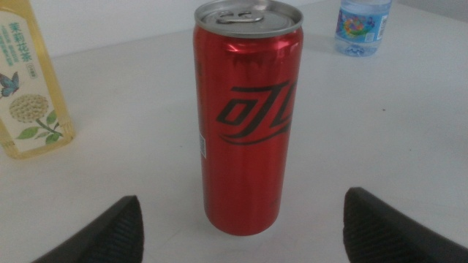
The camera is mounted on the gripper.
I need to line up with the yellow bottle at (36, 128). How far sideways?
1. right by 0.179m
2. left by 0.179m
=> 2
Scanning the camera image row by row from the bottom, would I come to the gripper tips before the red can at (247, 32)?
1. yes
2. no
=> 1
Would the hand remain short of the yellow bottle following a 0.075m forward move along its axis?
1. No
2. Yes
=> 2
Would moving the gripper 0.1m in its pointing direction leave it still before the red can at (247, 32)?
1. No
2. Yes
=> 1
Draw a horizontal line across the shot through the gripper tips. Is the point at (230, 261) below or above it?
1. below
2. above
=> 1
